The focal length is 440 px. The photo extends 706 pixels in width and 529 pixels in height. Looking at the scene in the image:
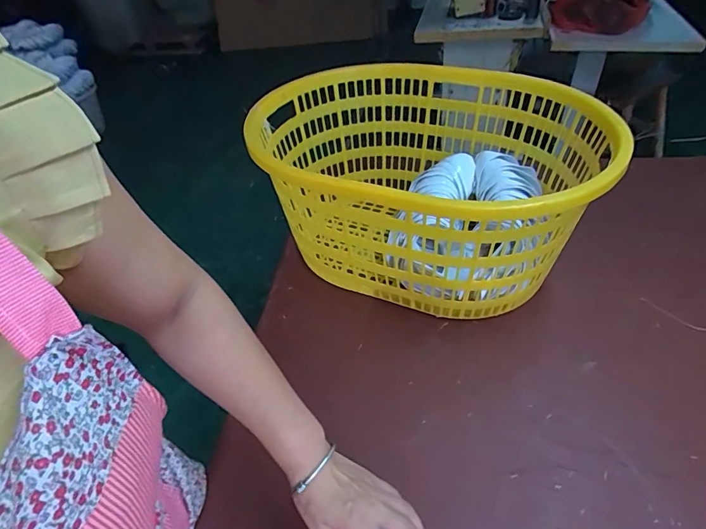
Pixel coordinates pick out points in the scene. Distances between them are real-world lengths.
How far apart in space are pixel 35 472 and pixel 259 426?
0.28 m

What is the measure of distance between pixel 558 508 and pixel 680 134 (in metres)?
1.95

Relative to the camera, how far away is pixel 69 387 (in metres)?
0.20

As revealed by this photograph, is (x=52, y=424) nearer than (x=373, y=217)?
Yes

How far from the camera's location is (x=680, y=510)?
53.5 cm

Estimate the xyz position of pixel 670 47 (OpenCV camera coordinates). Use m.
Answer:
(0.957, -0.652, 1.319)

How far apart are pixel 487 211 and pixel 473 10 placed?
1.37 m

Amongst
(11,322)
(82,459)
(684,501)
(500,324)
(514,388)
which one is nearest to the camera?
(11,322)

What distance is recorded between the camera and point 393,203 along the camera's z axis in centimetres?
58.9

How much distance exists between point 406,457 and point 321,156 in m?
0.66

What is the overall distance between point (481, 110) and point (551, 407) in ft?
1.83

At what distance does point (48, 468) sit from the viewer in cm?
18.4

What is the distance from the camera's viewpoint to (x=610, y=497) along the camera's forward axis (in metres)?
0.56

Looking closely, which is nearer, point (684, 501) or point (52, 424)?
point (52, 424)

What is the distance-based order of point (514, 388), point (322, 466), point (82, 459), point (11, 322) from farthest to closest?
point (514, 388) → point (322, 466) → point (82, 459) → point (11, 322)

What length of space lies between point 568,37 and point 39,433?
1621 mm

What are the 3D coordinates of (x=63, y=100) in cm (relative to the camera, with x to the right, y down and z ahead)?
(-13.5, -7.6, 20.4)

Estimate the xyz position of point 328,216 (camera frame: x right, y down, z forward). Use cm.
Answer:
(-3.9, -7.7, 70.5)

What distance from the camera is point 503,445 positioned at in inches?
24.10

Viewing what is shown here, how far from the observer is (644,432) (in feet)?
1.99

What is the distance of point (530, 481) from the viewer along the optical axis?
1.889 ft

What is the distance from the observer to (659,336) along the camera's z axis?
0.70 m

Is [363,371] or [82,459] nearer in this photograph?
[82,459]
